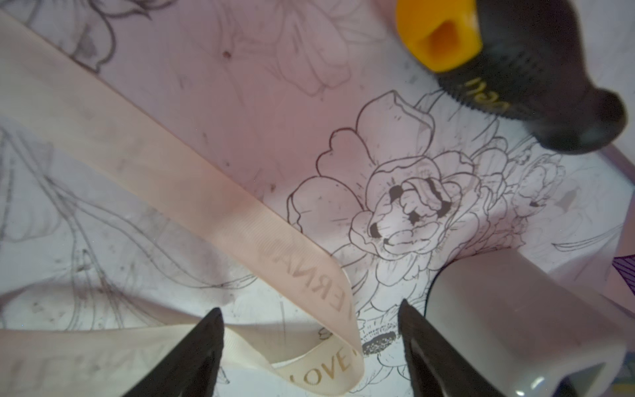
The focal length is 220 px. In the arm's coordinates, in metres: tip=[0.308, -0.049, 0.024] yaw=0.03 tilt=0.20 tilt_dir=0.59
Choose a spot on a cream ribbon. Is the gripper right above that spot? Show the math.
Cream ribbon: at (56, 100)
Going straight down, the gripper lands at: (305, 300)
Offset right in the picture ≈ -0.073 m
Offset up in the picture ≈ 0.081 m
Picture right, in the arm's axes = (cos(yaw), sin(yaw)) = (cos(0.03), sin(0.03)) = (1.000, 0.030)
Picture up, in the arm's axes = (-sin(yaw), cos(yaw)) = (-0.030, 1.000)
Move = offset right × picture right + offset up × picture up = -0.073 × (1.000, 0.030) + 0.081 × (-0.030, 1.000) = (-0.075, 0.079) m
New position = tip + move = (0.308, -0.049) + (-0.075, 0.079) = (0.233, 0.030) m
Length of the move = √((-0.075)² + 0.079²) = 0.109 m
Lined up (within 0.02 m)? 0.109 ≥ 0.02, so no
